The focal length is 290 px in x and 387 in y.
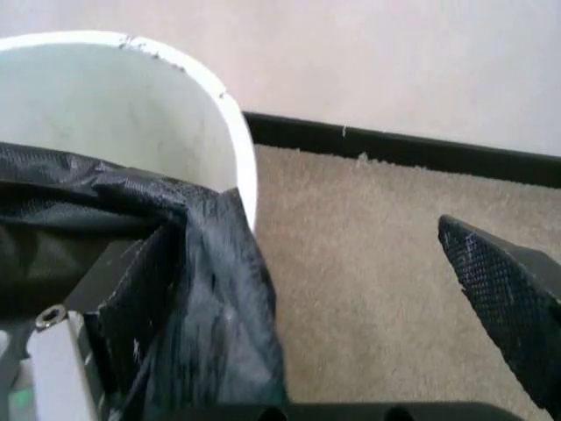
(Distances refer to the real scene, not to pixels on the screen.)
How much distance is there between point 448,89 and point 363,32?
0.543ft

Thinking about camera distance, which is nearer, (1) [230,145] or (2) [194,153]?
(1) [230,145]

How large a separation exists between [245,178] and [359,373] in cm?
30.7

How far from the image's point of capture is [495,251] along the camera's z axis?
0.088 m

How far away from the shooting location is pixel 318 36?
45.6cm

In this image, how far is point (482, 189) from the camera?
0.525 meters

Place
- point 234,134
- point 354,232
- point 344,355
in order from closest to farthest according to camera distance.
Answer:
1. point 234,134
2. point 344,355
3. point 354,232

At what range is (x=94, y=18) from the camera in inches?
18.75

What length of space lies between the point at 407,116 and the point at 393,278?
22.8cm

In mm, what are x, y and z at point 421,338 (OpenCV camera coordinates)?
(206, 136, 399)

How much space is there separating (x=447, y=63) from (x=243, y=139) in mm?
431

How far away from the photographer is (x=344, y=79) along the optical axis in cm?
49.2

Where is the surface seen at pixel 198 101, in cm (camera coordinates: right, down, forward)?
(-5.4, -5.7, 19.8)

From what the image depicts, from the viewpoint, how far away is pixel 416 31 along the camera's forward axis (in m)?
0.431

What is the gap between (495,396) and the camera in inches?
14.33

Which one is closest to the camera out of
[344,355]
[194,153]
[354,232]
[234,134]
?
[234,134]

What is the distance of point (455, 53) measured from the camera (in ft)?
1.432

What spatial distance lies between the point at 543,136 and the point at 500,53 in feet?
0.567

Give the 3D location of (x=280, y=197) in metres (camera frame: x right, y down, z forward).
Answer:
(0.007, -0.018, 0.513)

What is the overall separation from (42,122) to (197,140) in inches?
4.20

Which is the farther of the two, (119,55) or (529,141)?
(529,141)

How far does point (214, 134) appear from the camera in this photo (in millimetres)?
194

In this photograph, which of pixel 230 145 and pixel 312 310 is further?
pixel 312 310
